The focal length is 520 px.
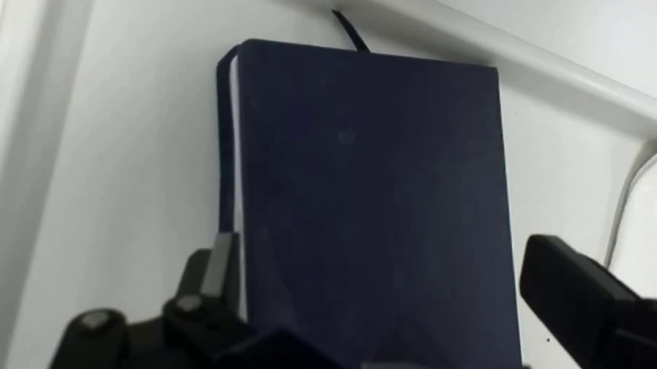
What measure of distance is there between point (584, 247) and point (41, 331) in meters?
0.289

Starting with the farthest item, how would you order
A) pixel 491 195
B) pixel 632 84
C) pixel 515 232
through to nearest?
pixel 632 84, pixel 515 232, pixel 491 195

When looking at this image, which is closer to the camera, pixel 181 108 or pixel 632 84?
pixel 181 108

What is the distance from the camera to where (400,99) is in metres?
0.229

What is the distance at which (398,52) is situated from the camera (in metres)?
0.263

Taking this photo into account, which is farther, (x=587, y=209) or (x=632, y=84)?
(x=632, y=84)

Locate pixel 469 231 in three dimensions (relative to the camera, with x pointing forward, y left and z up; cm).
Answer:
(23.7, -6.2, -2.1)

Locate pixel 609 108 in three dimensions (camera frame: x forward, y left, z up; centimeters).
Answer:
(31.0, -15.7, 4.3)

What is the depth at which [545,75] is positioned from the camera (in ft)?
0.927

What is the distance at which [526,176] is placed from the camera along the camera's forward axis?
11.85 inches

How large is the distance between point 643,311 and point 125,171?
172 millimetres

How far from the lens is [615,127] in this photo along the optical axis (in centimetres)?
33.3

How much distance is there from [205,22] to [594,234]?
25.4 centimetres

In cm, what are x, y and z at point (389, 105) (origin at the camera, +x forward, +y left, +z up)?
(22.5, -2.5, 3.3)

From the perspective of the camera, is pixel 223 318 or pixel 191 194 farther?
pixel 191 194

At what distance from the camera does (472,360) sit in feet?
0.751

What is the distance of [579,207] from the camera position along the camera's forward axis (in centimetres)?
31.9

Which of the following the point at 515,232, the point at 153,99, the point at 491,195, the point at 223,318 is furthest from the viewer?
the point at 515,232

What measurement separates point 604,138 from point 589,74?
6.2 cm

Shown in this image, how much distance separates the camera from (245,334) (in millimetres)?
104

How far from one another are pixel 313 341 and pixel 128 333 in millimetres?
99

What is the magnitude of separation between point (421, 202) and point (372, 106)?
46 millimetres

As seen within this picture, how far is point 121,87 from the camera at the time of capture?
20.2cm
